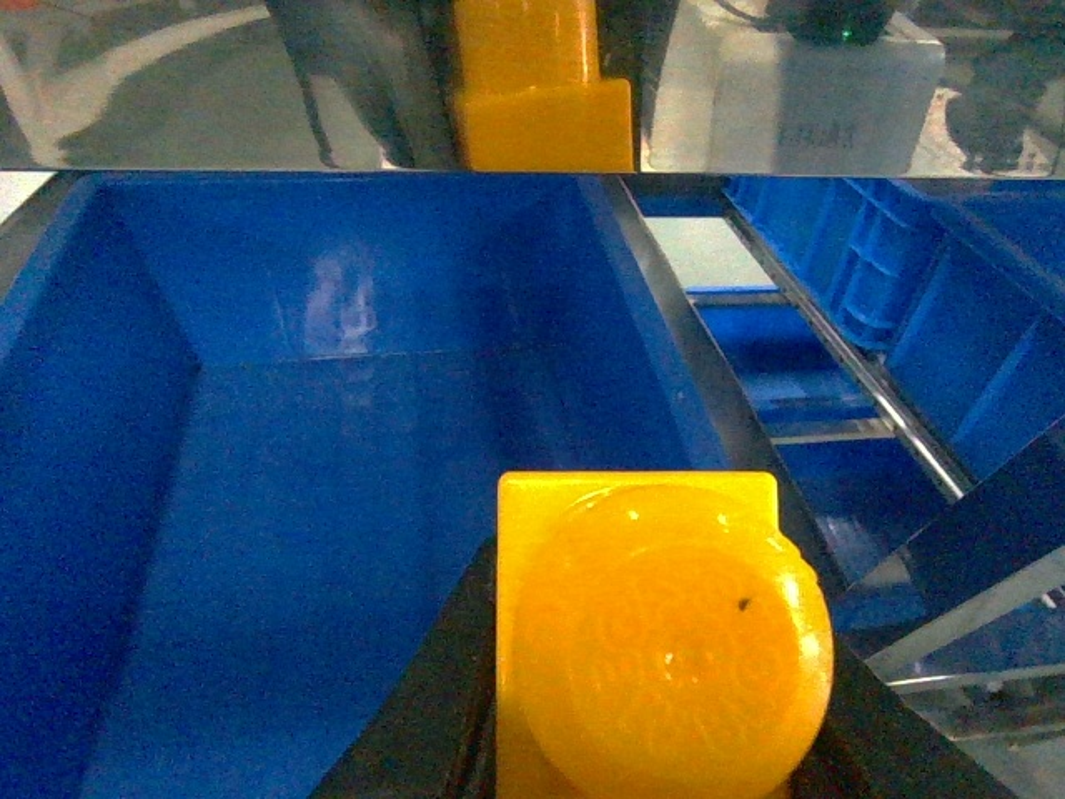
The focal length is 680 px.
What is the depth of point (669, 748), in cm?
6.1
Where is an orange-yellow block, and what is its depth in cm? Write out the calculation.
Pixel: (663, 666)
Opposite edges: (498, 635), (831, 635)
Size in the image = 831 − 498 = 333 px
Physical size ≈ 3.3 cm
Depth = focal length × physical size ÷ size in the image = 680 × 3.3 ÷ 333 = 6.7 cm
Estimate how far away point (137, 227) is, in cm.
46.7
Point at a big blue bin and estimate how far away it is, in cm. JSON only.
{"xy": [275, 383], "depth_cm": 56.2}
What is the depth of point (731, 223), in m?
0.977
